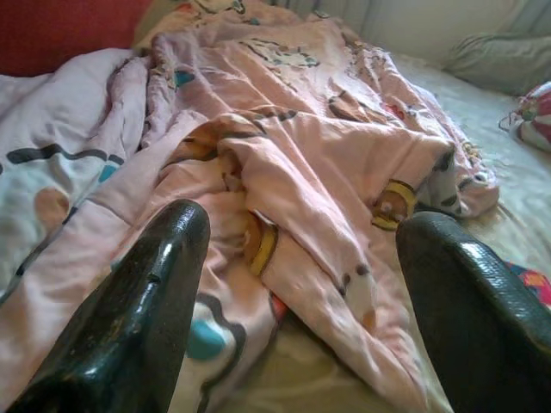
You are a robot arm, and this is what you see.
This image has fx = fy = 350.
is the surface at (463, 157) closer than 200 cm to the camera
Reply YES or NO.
YES
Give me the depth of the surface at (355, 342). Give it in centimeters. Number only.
27.4
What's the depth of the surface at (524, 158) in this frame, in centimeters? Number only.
86.6
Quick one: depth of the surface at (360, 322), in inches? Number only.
11.9
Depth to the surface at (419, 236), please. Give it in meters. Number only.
0.090
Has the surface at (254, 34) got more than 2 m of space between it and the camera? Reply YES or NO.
NO
